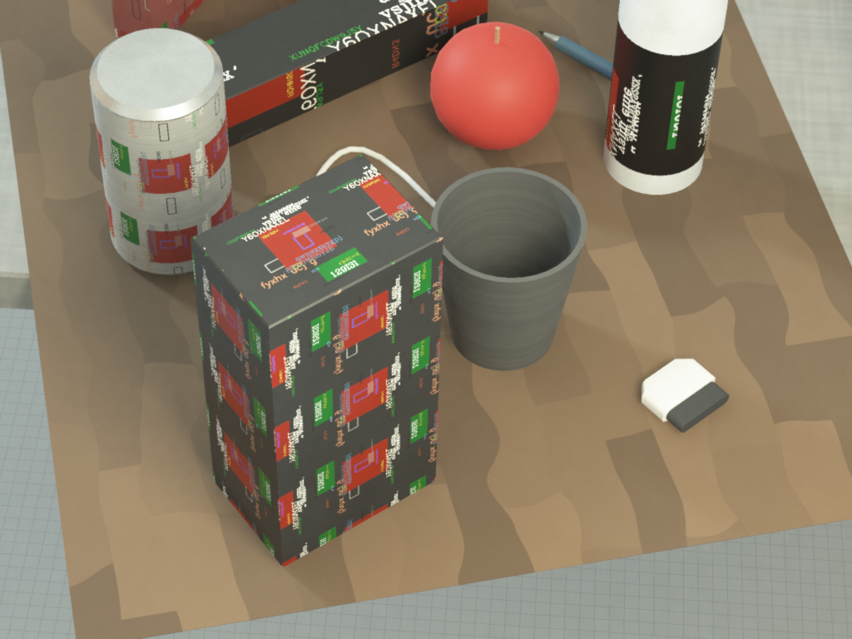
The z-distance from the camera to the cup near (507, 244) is 116.2 centimetres.
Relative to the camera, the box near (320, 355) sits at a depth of 97.4 centimetres.
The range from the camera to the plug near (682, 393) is 113.2 centimetres.
